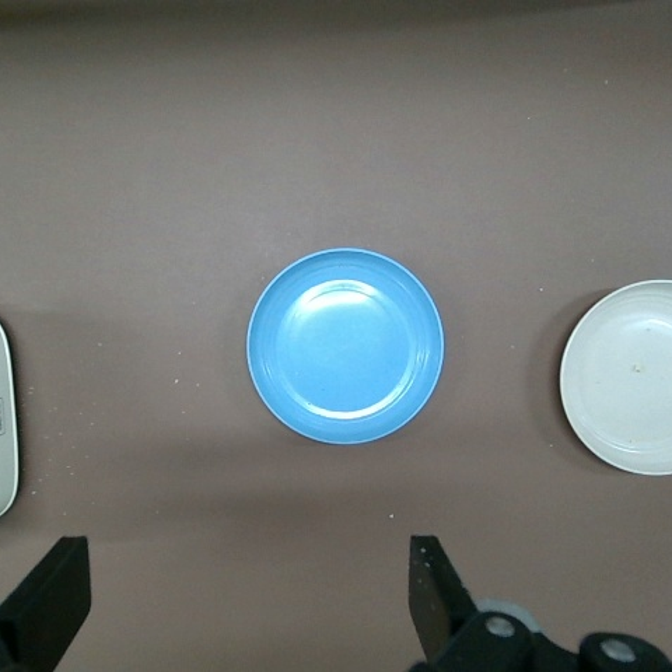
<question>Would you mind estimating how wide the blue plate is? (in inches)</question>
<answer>About 7.8 inches</answer>
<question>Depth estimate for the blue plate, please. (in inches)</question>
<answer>About 22.1 inches</answer>
